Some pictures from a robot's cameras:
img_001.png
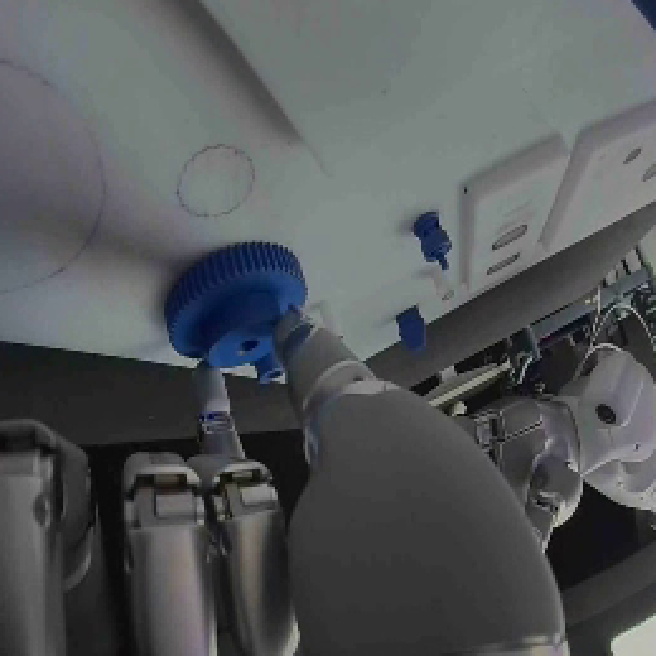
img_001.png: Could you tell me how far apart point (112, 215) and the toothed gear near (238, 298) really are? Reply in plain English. The segment joining point (112, 215) and the toothed gear near (238, 298) has a length of 51 mm.
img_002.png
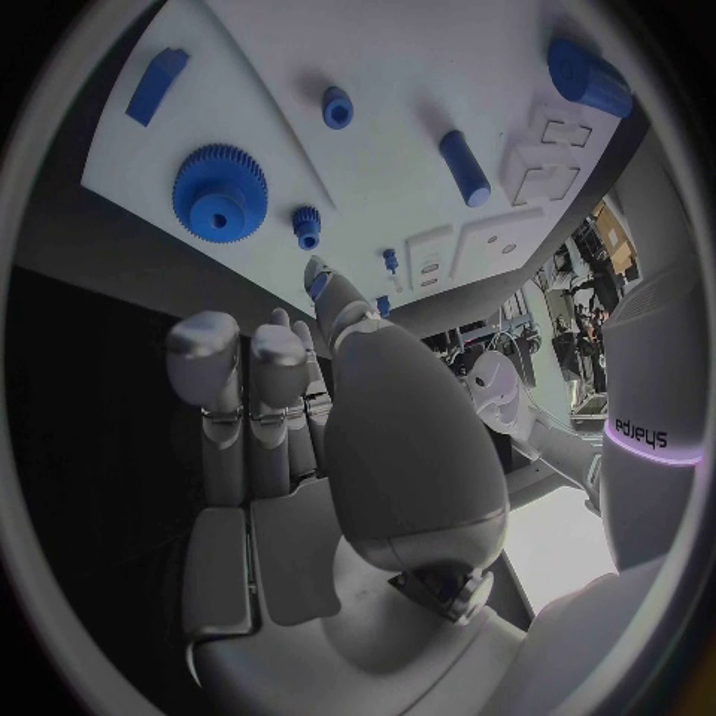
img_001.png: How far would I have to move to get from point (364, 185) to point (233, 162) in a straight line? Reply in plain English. The Euclidean distance from point (364, 185) to point (233, 162) measures 50 mm.
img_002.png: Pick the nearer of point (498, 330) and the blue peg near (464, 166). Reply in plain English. In the comparison between point (498, 330) and the blue peg near (464, 166), the closer to the camera is the blue peg near (464, 166).
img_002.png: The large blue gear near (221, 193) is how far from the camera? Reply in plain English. The depth of the large blue gear near (221, 193) is 79 mm.
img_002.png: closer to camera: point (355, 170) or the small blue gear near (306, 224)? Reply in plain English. Measured from the camera, the closer of point (355, 170) and the small blue gear near (306, 224) is point (355, 170).
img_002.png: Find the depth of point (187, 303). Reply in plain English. Point (187, 303) appears at a camera distance of 187 mm.
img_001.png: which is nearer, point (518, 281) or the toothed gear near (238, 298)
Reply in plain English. Of point (518, 281) and the toothed gear near (238, 298), nearest the camera position is the toothed gear near (238, 298).
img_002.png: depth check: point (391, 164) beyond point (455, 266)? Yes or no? no
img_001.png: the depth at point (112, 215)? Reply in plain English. Point (112, 215) appears at a camera distance of 82 mm.
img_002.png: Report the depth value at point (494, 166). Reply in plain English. The distance from the camera to point (494, 166) is 106 mm.
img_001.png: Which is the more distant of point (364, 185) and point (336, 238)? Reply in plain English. Measured from the camera, the farther of point (364, 185) and point (336, 238) is point (336, 238).
